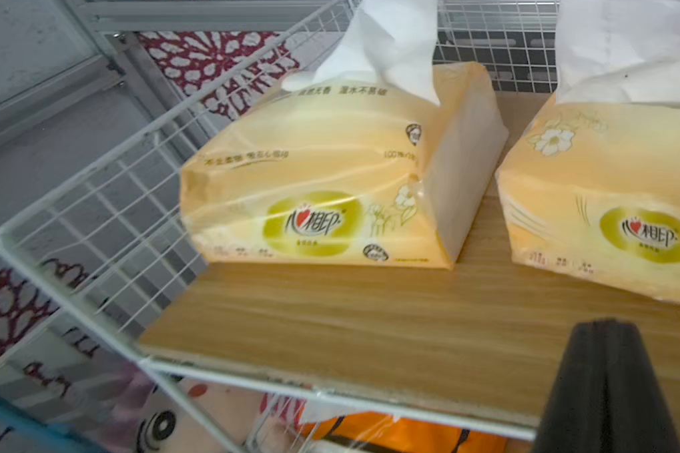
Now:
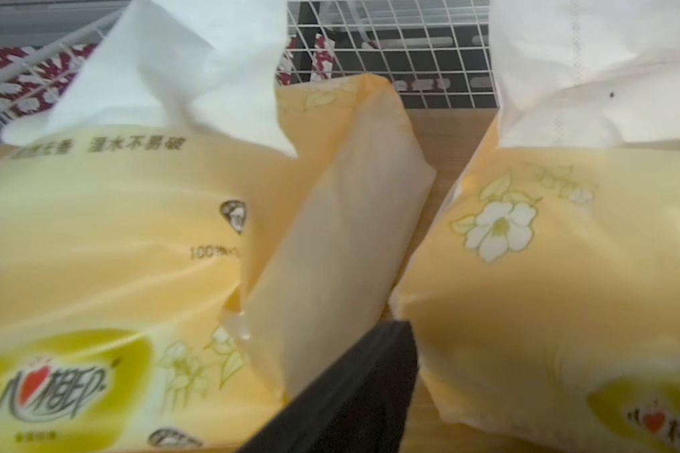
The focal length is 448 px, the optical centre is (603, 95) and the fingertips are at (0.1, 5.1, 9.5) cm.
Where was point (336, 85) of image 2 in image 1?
[457, 67]
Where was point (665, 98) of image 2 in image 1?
[658, 80]
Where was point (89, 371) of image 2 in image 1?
[330, 213]
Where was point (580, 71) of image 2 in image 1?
[608, 67]
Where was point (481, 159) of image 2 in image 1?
[545, 110]
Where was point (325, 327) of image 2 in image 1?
[453, 203]
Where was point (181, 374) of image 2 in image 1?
[379, 218]
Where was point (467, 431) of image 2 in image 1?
[531, 269]
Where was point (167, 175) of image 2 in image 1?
[379, 108]
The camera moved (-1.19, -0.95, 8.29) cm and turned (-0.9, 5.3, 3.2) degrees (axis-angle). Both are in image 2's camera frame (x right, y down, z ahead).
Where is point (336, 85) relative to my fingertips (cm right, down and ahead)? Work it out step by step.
In image 1: (457, 67)
Lens distortion: small
Without the rotation = (457, 67) rotated by (0.9, -5.3, -3.2) degrees = (408, 68)
Parallax in x = 408 - 336 = 72 px
Pixels from centre = 408 - 603 = -195 px
Depth = (focal length * move right - pixels from centre * move ahead) / parallax = (448 * (-1.19) - (-195) * 8.29) / 72 = (-533.12 - (-1616.55)) / 72 = 1083.43 / 72 = 15.0 cm
Right of the camera = (x - centre x) * depth / focal length = (336 - 603) * 15.0 / 448 = -8.9 cm
Down from the camera = (y - centre y) * depth / focal length = (85 - 95) * 15.0 / 448 = -0.3 cm
Offset = (right, down, depth) - fingertips = (-8.9, -0.3, 15.0) - (0.1, 5.1, 9.5) = (-9.0, -5.4, 5.5) cm
Would the fingertips close on that exact spot? no
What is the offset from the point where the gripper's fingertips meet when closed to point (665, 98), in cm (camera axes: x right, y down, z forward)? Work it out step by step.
In image 1: (658, 80)
Lens distortion: small
Without the rotation = (658, 80) rotated by (0.9, -5.3, -3.2) degrees = (615, 71)
Parallax in x = 615 - 665 = -50 px
Pixels from centre = 615 - 603 = 12 px
Depth = (focal length * move right - pixels from centre * move ahead) / parallax = (448 * (-1.19) - 12 * 8.29) / (-50) = (-533.12 - 99.48) / (-50) = -632.6 / (-50) = 12.7 cm
Right of the camera = (x - centre x) * depth / focal length = (665 - 603) * 12.7 / 448 = 1.8 cm
Down from the camera = (y - centre y) * depth / focal length = (98 - 95) * 12.7 / 448 = 0.1 cm
Offset = (right, down, depth) - fingertips = (1.8, 0.1, 12.7) - (0.1, 5.1, 9.5) = (1.7, -5.0, 3.2) cm
Would the fingertips close on that exact spot? no
